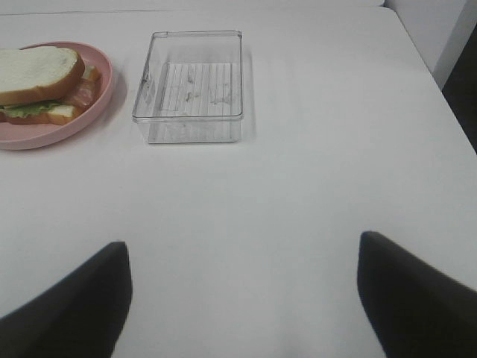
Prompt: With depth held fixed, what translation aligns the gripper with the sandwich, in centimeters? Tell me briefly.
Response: It needs 23.1 centimetres left and 0.3 centimetres up.

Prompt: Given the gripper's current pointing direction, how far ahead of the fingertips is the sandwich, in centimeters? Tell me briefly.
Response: Roughly 38.0 centimetres.

